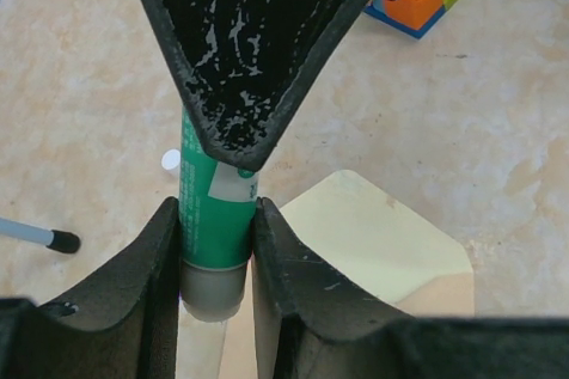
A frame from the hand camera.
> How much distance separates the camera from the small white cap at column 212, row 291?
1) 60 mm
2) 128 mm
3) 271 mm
2) 128 mm
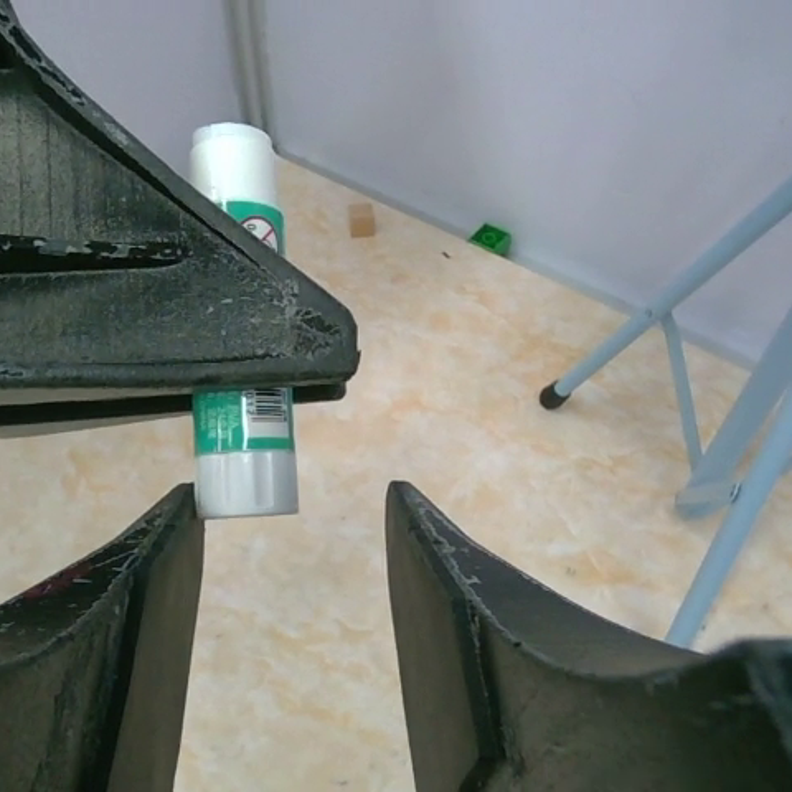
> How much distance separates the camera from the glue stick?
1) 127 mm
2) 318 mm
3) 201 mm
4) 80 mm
1) 127 mm
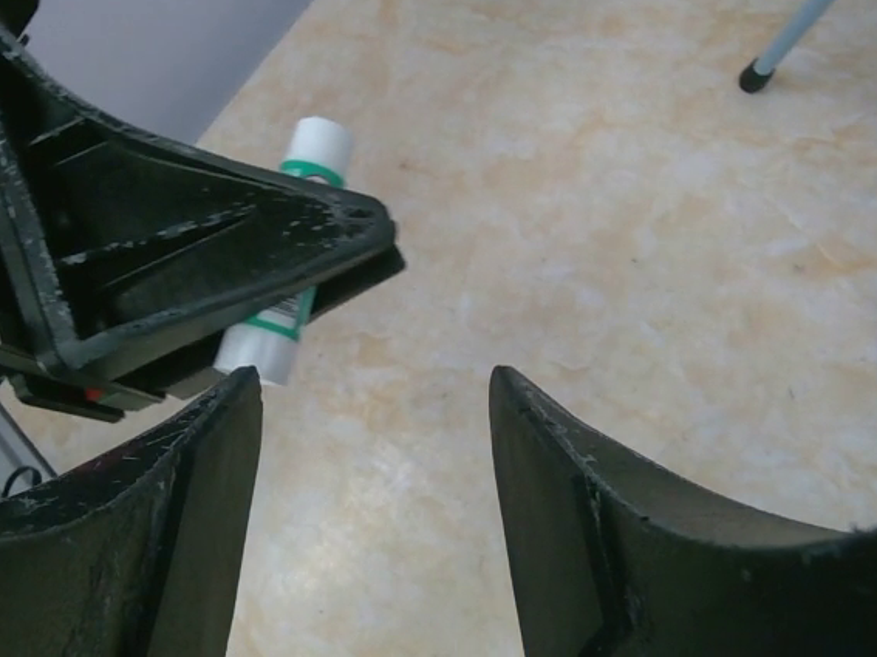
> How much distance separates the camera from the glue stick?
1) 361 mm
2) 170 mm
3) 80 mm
2) 170 mm
